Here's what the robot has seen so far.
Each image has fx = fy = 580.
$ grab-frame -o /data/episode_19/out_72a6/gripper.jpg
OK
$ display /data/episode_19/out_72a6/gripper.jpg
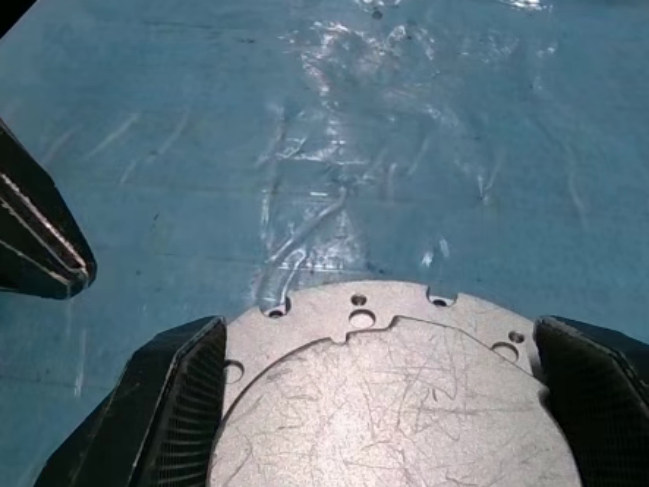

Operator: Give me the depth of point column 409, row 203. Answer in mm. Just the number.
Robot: 193
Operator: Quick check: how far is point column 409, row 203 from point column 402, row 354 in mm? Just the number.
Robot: 106
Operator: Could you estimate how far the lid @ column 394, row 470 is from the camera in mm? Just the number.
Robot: 78
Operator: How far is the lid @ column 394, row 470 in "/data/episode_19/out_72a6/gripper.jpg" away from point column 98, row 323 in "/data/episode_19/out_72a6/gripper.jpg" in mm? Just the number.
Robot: 105
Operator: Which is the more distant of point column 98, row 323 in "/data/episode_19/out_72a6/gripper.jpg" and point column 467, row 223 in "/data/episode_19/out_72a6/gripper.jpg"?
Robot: point column 467, row 223 in "/data/episode_19/out_72a6/gripper.jpg"
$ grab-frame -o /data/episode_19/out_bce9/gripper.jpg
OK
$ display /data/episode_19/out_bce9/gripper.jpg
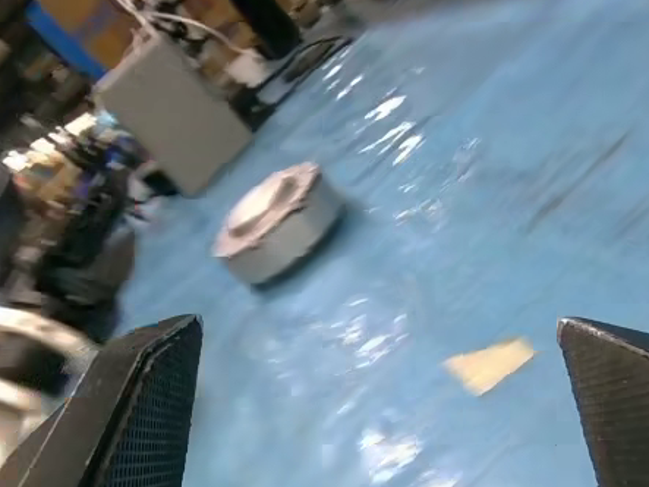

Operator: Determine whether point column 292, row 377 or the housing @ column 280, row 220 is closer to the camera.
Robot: point column 292, row 377
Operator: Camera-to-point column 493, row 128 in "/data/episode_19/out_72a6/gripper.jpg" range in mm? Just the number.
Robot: 228
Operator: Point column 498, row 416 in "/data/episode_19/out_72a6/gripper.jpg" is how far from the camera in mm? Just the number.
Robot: 85
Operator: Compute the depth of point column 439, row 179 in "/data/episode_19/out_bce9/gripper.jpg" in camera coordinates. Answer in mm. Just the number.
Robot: 348
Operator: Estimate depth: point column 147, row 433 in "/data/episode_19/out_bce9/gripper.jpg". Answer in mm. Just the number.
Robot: 72
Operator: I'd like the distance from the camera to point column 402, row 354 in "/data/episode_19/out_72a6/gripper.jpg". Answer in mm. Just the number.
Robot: 93
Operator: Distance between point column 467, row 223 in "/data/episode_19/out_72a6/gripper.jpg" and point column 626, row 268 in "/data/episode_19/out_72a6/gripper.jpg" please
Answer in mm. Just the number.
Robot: 50
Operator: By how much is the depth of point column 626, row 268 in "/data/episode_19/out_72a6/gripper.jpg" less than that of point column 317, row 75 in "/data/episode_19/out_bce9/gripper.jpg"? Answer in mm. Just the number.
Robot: 645
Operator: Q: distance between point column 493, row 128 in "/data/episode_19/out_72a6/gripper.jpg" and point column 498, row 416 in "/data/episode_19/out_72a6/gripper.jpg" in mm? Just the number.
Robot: 165
